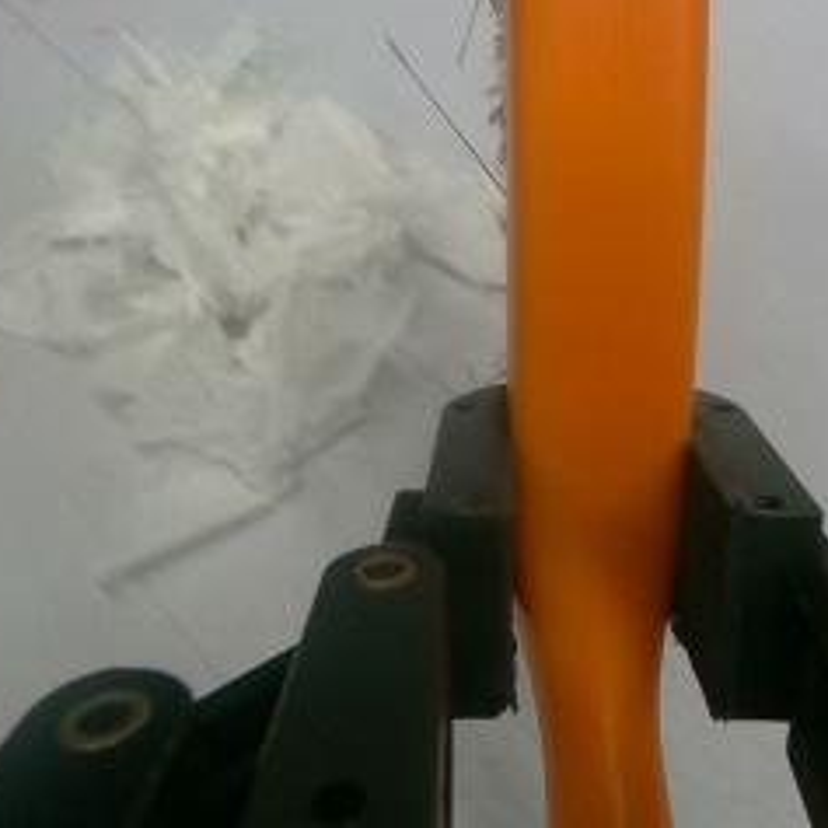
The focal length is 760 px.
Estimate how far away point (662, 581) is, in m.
0.093
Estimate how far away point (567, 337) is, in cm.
8.7
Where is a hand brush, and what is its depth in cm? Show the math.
Position in the image: (606, 253)
Edges: (511, 408), (690, 408)
Span in the image = 690 - 511 = 179 px
True span: about 2.1 cm
Depth = focal length * true span / span in the image = 760 * 2.1 / 179 = 8.9 cm
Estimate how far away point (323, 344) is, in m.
0.222
